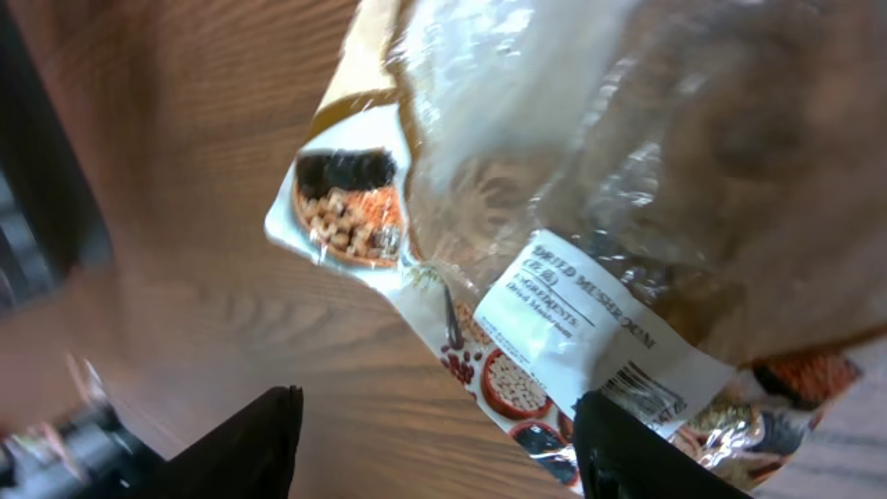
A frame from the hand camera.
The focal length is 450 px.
end effector tip to the white label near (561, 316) distance: 0.034 m.
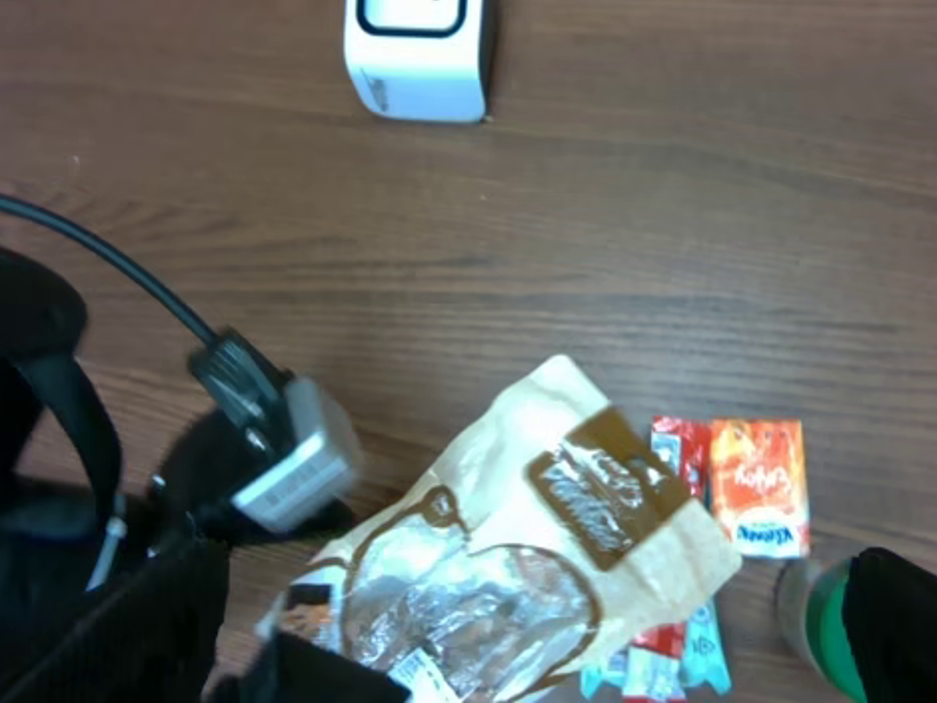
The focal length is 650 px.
end effector tip to the beige snack pouch distance: 0.284 m.
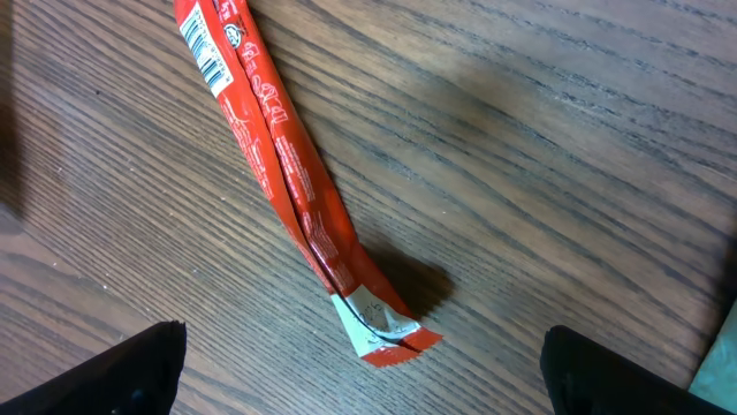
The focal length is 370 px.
end effector tip to the white label near (377, 326) distance: 0.025 m.
